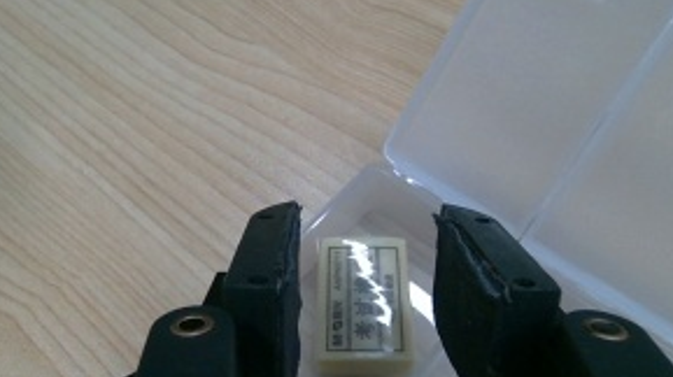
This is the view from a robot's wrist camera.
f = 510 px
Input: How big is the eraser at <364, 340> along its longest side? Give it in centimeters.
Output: 3 centimeters
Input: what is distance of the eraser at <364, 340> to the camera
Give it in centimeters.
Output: 12 centimeters
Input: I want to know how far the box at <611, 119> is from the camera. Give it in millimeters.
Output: 116 millimeters
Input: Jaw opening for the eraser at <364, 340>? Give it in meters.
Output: 0.02 meters
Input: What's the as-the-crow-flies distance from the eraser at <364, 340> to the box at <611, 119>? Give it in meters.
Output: 0.08 meters
